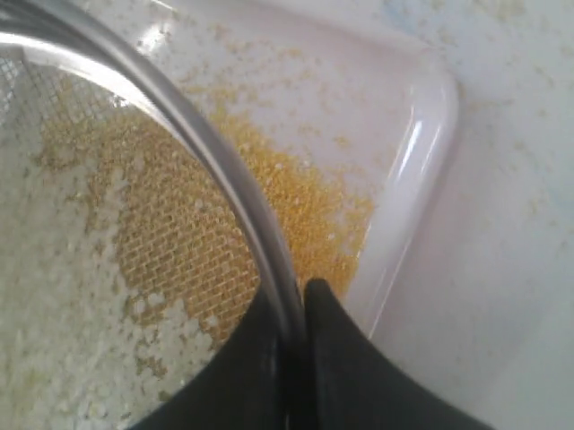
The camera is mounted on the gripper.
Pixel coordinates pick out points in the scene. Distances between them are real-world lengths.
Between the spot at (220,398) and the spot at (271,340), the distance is two centimetres.
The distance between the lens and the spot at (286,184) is twenty centimetres.
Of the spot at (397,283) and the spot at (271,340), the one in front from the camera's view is the spot at (271,340).
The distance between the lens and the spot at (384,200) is twenty centimetres.
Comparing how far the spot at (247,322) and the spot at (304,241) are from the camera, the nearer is the spot at (247,322).
